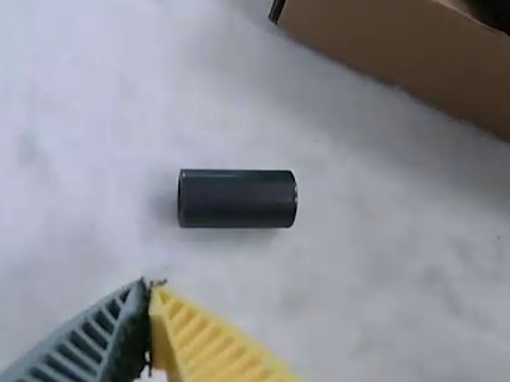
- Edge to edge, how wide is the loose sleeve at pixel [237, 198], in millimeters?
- 17 millimeters
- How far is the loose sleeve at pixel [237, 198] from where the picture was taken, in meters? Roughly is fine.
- 0.16 meters
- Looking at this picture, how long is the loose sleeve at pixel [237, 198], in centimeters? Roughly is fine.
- 3 centimeters
